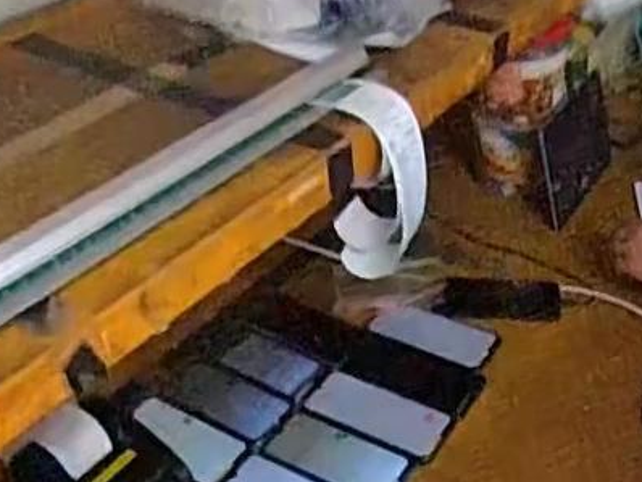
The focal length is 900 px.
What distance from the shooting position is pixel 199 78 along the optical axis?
85.6 cm

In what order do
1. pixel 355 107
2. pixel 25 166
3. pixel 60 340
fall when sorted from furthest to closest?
1. pixel 355 107
2. pixel 25 166
3. pixel 60 340

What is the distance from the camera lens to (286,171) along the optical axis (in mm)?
725

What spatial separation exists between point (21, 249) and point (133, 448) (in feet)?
1.329

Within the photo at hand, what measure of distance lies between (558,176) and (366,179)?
2.596 ft

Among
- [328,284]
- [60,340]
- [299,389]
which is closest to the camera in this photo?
[60,340]

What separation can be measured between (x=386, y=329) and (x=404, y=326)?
0.076 ft

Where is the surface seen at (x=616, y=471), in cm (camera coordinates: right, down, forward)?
(31.8, 24.8, 94.6)

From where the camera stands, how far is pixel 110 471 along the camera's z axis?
36.45 inches

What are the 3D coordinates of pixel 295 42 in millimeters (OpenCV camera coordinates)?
(-25, -199, 912)

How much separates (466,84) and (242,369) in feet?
1.451

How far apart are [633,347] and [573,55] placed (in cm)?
71.9

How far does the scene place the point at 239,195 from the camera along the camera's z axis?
69.4cm

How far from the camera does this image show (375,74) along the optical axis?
2.766 feet

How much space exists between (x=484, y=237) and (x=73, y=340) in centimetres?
80.1

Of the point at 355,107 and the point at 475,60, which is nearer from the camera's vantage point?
the point at 355,107

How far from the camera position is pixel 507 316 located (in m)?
1.133

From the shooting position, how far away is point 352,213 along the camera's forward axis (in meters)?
0.877

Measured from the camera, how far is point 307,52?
0.914 meters

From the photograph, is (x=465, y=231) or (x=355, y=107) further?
(x=465, y=231)

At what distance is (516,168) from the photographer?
139.6 centimetres

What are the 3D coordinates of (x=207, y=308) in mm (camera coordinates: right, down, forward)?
(-146, 87, 1162)

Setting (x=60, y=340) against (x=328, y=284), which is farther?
(x=328, y=284)
